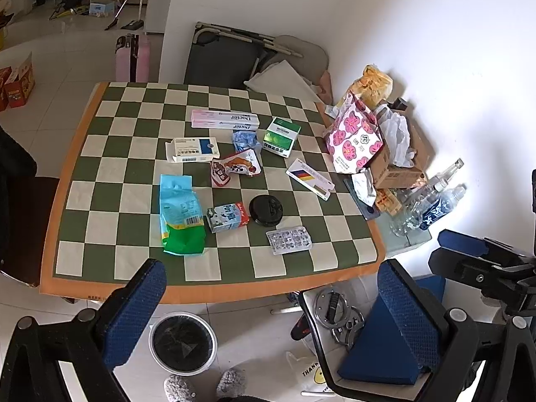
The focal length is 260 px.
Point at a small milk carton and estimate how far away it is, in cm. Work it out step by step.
Position in the image: (227, 218)
Edges: (207, 221), (248, 213)
Size in the image = √((248 - 207)² + (221 - 213)²) = 42 px
Physical size ≈ 9.5 cm
Distance from the camera = focal length × physical size / size in the image = 260 × 9.5 / 42 = 58.8 cm
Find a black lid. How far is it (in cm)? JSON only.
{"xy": [266, 210], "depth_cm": 63.4}
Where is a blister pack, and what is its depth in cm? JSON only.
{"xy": [289, 241], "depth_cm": 61.4}
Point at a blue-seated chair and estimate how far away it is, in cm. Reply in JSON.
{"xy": [385, 354], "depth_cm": 62.3}
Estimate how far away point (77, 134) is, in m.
0.558
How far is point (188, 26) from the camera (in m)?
1.219
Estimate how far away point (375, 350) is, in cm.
67.0
